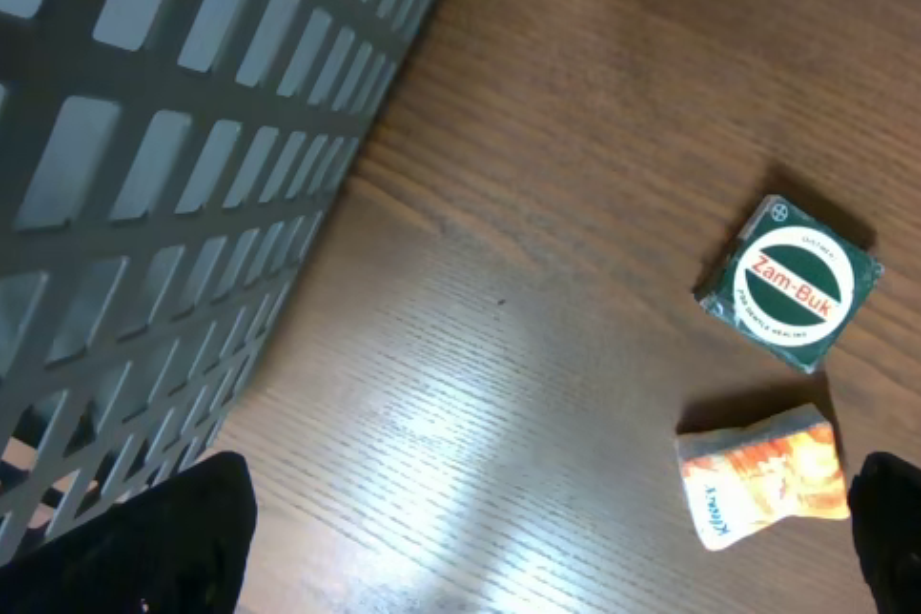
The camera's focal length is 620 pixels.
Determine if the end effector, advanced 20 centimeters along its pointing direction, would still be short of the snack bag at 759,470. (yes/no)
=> no
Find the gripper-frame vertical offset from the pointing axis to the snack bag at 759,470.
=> 13.8 centimeters down
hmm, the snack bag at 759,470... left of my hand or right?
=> right
